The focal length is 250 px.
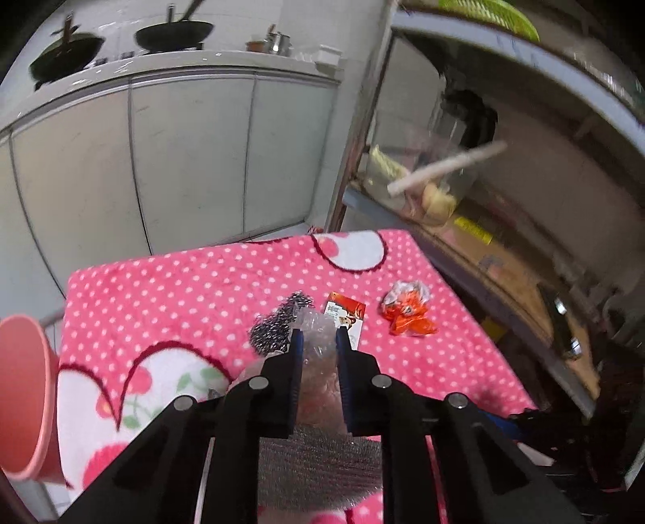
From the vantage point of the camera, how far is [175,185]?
0.654 metres

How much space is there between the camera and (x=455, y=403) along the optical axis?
0.209 ft

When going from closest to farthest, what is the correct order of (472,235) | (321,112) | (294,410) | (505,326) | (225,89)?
(294,410) → (505,326) → (472,235) → (225,89) → (321,112)

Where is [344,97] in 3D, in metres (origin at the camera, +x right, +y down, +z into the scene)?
(0.095, -0.704, 0.810)

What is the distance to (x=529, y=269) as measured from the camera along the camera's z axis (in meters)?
0.388

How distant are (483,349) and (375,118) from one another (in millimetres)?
413

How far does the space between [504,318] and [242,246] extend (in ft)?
1.383

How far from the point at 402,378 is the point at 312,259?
0.180 m

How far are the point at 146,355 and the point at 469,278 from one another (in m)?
0.450

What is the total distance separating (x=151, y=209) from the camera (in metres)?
0.638

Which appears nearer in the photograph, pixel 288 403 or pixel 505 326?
pixel 288 403

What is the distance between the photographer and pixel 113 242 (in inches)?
23.16

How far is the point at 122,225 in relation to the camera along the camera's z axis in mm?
587

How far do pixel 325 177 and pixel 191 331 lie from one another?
0.996 meters

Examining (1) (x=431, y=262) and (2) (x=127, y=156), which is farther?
(2) (x=127, y=156)

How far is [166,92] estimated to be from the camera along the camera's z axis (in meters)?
0.439

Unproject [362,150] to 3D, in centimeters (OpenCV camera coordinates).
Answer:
(8.2, -24.0, 44.1)

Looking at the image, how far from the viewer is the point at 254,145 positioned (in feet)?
2.505

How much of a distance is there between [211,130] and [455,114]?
0.692m

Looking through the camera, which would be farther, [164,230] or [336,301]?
[164,230]

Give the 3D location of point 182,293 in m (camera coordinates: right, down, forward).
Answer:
(-0.149, 0.022, 0.237)

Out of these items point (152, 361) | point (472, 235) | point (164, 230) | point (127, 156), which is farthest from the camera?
point (164, 230)

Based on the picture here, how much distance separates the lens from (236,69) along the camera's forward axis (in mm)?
523
